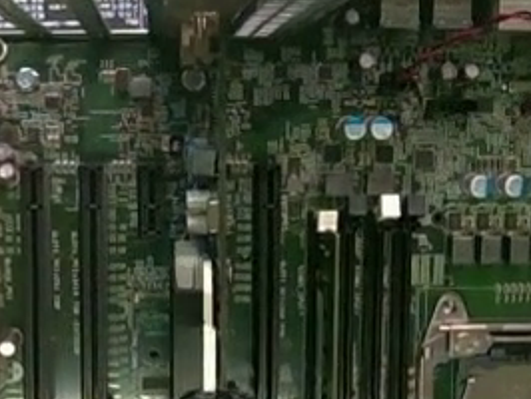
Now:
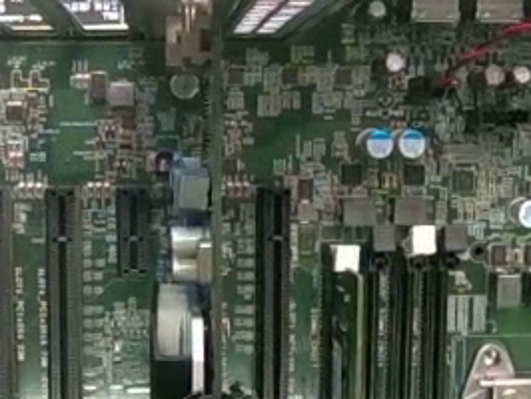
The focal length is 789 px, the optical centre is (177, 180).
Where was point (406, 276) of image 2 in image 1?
[377, 238]
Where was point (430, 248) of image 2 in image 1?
[395, 213]
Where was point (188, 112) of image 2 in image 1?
[196, 102]
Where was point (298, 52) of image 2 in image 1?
[287, 52]
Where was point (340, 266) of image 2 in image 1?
[322, 227]
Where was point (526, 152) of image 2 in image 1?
[477, 135]
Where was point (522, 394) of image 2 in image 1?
[473, 336]
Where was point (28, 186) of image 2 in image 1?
[63, 163]
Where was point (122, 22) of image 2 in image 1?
[142, 28]
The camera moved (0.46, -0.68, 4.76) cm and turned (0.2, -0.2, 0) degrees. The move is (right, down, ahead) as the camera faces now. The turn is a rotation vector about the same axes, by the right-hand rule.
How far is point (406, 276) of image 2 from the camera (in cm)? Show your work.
In image 1: (377, 238)
Lens distortion: small
Corrected for the turn = (377, 238) rotated by (-0.2, 0.2, 0) degrees = (380, 241)
Shift in y = 241 - 276 = -35 px
Pixels from centre = 241 - 180 = 61 px
Depth = (focal length × move down - pixels from centre × move ahead) / shift = (789 × (-0.68) - 61 × 4.76) / (-35) = (-536.52 - 290.36) / (-35) = -826.88 / (-35) = 23.6 cm
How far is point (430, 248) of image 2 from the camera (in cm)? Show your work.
In image 1: (395, 213)
Lens distortion: small
Corrected for the turn = (395, 213) rotated by (-0.2, 0.2, 0) degrees = (398, 216)
Shift in x = 398 - 430 = -32 px
Pixels from centre = 398 - 177 = 221 px
Depth = (focal length × move right - pixels from centre × move ahead) / shift = (789 × 0.46 - 221 × 4.76) / (-32) = (362.94 - 1051.96) / (-32) = -689.02 / (-32) = 21.5 cm
